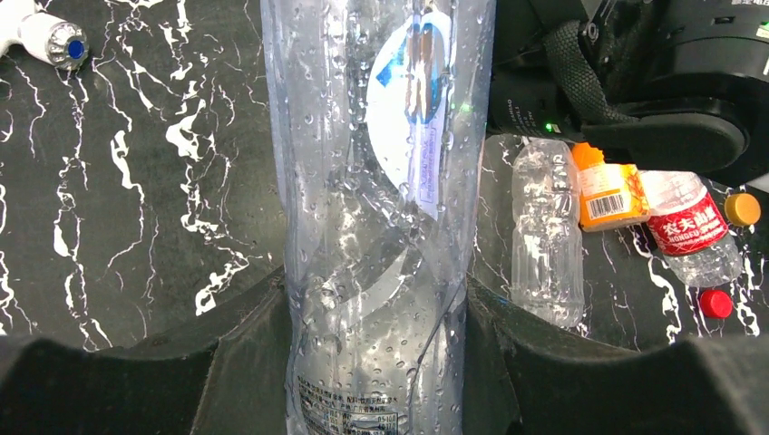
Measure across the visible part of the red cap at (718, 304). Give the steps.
True size ≈ 3.6 cm
Opposite edges: (700, 304), (733, 304)
Size in pixels = 733 - 700 = 33 px
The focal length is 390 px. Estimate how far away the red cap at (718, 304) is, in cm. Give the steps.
Distance from the camera = focal length · true size / size in pixels = 390 · 3.6 / 33 = 42.5 cm
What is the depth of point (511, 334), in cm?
7.8
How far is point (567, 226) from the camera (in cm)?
37.1
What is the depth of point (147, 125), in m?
0.347
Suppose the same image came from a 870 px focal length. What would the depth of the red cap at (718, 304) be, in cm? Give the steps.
Distance from the camera = focal length · true size / size in pixels = 870 · 3.6 / 33 = 94.9 cm
